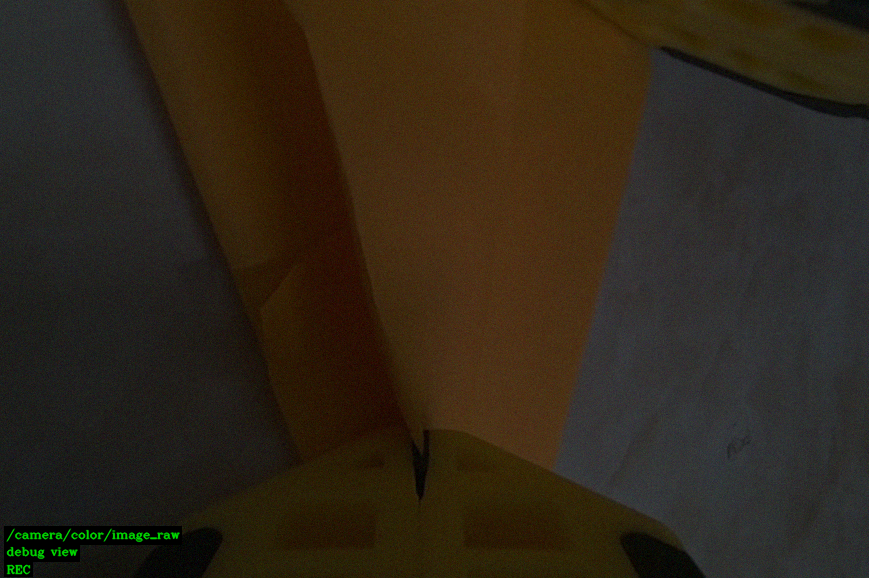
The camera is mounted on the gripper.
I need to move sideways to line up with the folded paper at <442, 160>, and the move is 3 mm right.
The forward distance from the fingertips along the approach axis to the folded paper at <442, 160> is 10 mm.
